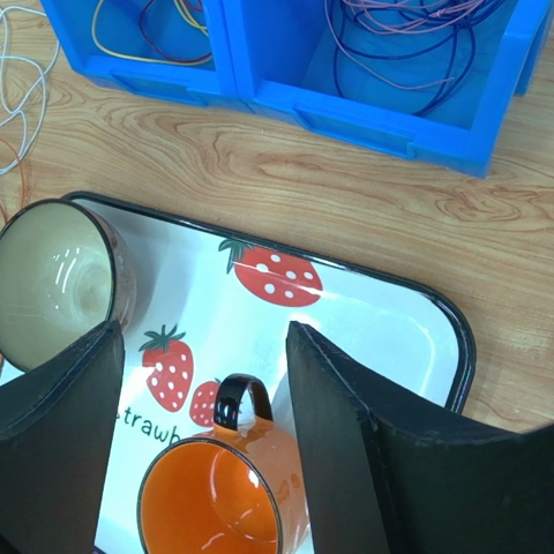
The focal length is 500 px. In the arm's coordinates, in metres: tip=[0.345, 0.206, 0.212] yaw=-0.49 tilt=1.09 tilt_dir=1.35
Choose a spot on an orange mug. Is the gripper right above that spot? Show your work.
Orange mug: at (223, 496)
Spot straight below the gripper: (345, 339)
Error right in the image: about -0.085 m
Error up in the image: about -0.106 m
Image right, in the arm's axes = (cos(yaw), sin(yaw)) = (cos(-0.49), sin(-0.49)) = (0.882, -0.471)
Image up, in the arm's axes = (-sin(yaw), cos(yaw)) = (0.471, 0.882)
Move = error right * image right + error up * image up = -0.085 * (0.882, -0.471) + (-0.106) * (0.471, 0.882) = (-0.125, -0.053) m
Goal = tip + move = (0.345, 0.206) + (-0.125, -0.053) = (0.220, 0.153) m
Length of the move = sqrt((-0.125)^2 + (-0.053)^2) = 0.136 m
Lined up (within 0.02 m)? 0.136 >= 0.02, so no
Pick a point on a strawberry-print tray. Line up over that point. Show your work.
Strawberry-print tray: at (226, 283)
Spot straight below the gripper: (345, 339)
Error right in the image: about -0.084 m
Error up in the image: about 0.043 m
Image right, in the arm's axes = (cos(yaw), sin(yaw)) = (cos(-0.49), sin(-0.49)) = (0.882, -0.471)
Image up, in the arm's axes = (-sin(yaw), cos(yaw)) = (0.471, 0.882)
Move = error right * image right + error up * image up = -0.084 * (0.882, -0.471) + 0.043 * (0.471, 0.882) = (-0.054, 0.077) m
Goal = tip + move = (0.345, 0.206) + (-0.054, 0.077) = (0.291, 0.283) m
Length of the move = sqrt((-0.054)^2 + 0.077^2) = 0.094 m
Lined up to begin with (within 0.02 m)? 0.094 >= 0.02, so no
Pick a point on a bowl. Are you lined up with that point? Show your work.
Bowl: at (59, 287)
Spot straight below the gripper: (345, 339)
Error right in the image: about -0.228 m
Error up in the image: about 0.045 m
Image right, in the arm's axes = (cos(yaw), sin(yaw)) = (cos(-0.49), sin(-0.49)) = (0.882, -0.471)
Image up, in the arm's axes = (-sin(yaw), cos(yaw)) = (0.471, 0.882)
Move = error right * image right + error up * image up = -0.228 * (0.882, -0.471) + 0.045 * (0.471, 0.882) = (-0.180, 0.147) m
Goal = tip + move = (0.345, 0.206) + (-0.180, 0.147) = (0.165, 0.353) m
Length of the move = sqrt((-0.180)^2 + 0.147^2) = 0.232 m
Lined up (within 0.02 m)? 0.232 >= 0.02, so no
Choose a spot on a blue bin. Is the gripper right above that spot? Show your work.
Blue bin: at (281, 37)
Spot straight below the gripper: (345, 339)
Error right in the image: about -0.019 m
Error up in the image: about 0.186 m
Image right, in the arm's axes = (cos(yaw), sin(yaw)) = (cos(-0.49), sin(-0.49)) = (0.882, -0.471)
Image up, in the arm's axes = (-sin(yaw), cos(yaw)) = (0.471, 0.882)
Move = error right * image right + error up * image up = -0.019 * (0.882, -0.471) + 0.186 * (0.471, 0.882) = (0.071, 0.173) m
Goal = tip + move = (0.345, 0.206) + (0.071, 0.173) = (0.416, 0.379) m
Length of the move = sqrt(0.071^2 + 0.173^2) = 0.187 m
Lined up (within 0.02 m)? 0.187 >= 0.02, so no
